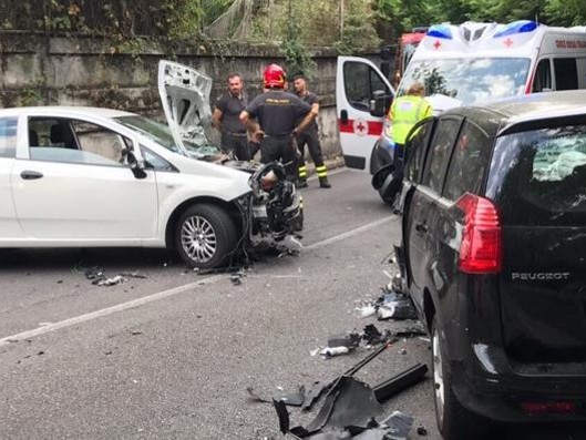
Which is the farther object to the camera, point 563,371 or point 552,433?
point 552,433

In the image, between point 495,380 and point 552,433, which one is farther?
point 552,433

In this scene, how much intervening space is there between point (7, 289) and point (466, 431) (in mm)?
5219

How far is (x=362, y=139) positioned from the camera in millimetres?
13146

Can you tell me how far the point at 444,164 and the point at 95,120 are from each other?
4727 millimetres

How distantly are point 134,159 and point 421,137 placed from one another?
11.2 ft

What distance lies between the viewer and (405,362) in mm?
5541

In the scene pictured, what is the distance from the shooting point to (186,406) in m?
4.95

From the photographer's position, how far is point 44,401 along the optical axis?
202 inches

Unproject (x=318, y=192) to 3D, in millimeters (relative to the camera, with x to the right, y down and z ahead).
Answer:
(394, -425, 13546)

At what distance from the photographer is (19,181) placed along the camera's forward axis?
8424mm

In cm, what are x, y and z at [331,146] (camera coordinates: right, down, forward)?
(82, -155, 1866)

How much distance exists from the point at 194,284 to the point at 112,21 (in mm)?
6517

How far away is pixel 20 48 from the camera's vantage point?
38.7 feet

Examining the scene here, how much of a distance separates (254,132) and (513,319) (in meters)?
8.72

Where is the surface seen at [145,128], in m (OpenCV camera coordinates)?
(-1.47, -0.92, 9.00)

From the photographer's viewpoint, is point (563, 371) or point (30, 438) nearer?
point (563, 371)

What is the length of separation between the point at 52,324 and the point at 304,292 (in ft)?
6.65

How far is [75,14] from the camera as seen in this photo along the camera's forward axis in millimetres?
12515

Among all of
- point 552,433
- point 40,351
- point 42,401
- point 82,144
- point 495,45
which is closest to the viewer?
point 552,433

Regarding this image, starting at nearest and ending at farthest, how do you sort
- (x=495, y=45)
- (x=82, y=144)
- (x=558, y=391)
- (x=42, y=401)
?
(x=558, y=391)
(x=42, y=401)
(x=82, y=144)
(x=495, y=45)

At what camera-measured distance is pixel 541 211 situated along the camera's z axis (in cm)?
361

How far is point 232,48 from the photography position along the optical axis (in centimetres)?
1602
